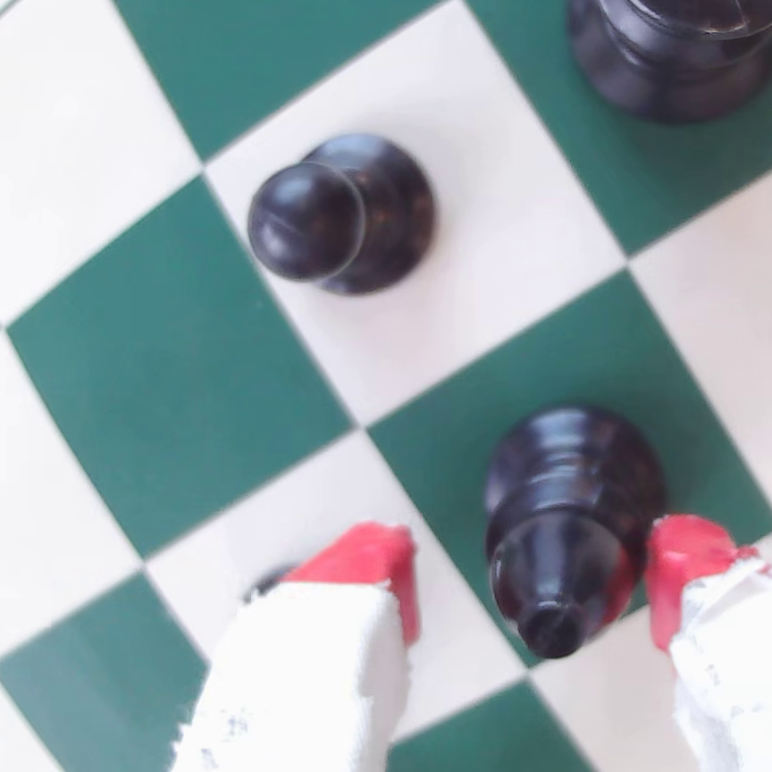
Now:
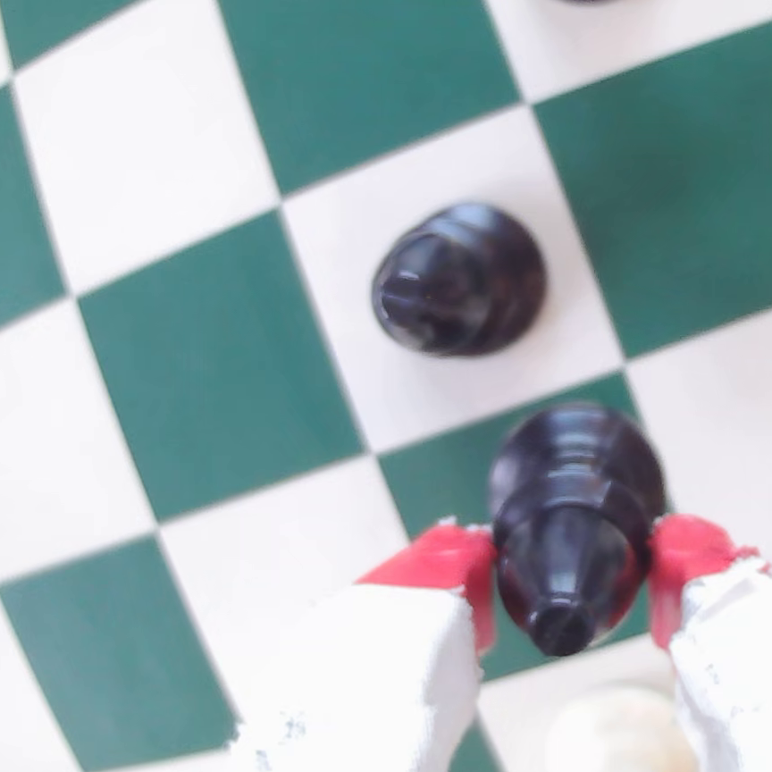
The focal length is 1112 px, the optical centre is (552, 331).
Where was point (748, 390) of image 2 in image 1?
out of view
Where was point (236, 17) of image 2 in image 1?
[29, 709]
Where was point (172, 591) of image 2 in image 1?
out of view
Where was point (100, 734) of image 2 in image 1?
out of view
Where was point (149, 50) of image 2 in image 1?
out of view
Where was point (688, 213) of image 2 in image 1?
out of view
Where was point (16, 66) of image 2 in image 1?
out of view
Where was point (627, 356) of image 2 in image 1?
out of view
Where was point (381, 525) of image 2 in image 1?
out of view
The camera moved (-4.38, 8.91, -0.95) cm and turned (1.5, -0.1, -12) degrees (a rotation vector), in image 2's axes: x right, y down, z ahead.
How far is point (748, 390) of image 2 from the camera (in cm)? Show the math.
Match in image 1: out of view, so can't triangulate
Depth by eye: about 14.8 cm
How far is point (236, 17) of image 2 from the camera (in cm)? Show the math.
Match in image 1: (29, 709)
Lens distortion: too large to triangulate
Depth by eye: about 14.9 cm
